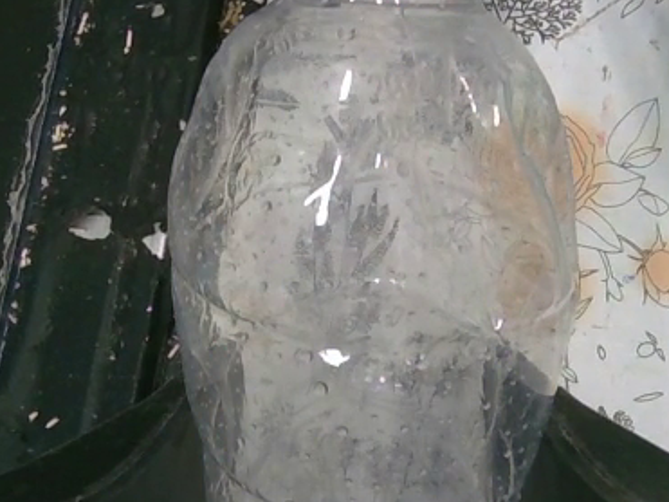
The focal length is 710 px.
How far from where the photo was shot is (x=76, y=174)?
286 millimetres

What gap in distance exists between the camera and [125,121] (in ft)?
0.938

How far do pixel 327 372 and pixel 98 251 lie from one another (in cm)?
21.6

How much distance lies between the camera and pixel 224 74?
9.0cm

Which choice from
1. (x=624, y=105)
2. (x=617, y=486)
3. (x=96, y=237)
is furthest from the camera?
(x=96, y=237)

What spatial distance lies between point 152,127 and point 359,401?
0.226m

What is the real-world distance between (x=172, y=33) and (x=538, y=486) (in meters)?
0.245

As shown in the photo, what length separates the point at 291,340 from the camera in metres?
0.081

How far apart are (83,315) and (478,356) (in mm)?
223

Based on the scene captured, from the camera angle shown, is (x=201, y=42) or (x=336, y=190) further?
(x=201, y=42)

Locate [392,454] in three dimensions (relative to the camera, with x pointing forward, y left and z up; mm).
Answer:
(80, -7, -23)

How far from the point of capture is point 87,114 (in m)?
0.291

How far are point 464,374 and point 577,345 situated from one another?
6.09 inches

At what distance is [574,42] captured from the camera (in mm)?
240

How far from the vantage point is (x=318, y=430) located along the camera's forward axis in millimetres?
82

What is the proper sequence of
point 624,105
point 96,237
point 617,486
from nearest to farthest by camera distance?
point 617,486, point 624,105, point 96,237

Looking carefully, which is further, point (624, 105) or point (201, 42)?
point (201, 42)

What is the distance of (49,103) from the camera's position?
0.295 metres

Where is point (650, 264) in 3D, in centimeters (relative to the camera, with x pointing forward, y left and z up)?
(21.9, -10.0, -0.4)

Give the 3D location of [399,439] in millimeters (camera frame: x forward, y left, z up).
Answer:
(80, -7, -21)

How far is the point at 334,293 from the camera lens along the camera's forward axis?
3.10 inches

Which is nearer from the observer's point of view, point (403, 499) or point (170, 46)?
point (403, 499)

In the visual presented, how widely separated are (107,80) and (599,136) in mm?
192
